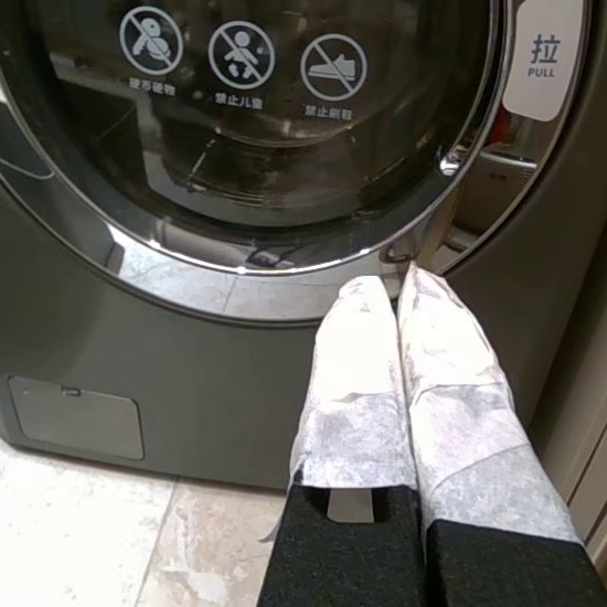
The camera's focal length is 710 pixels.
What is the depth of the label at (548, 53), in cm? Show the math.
Physical span ~ 5.2 cm
Endpoints: (513, 47), (576, 58)
Apparent span = sqrt((576 - 513)**2 + (58 - 47)**2) = 64 px
Depth = focal length * physical span / apparent span = 710 * 5.2 / 64 = 57.7 cm
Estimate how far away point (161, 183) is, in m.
0.665
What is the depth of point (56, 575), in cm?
80.8
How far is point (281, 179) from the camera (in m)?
0.650
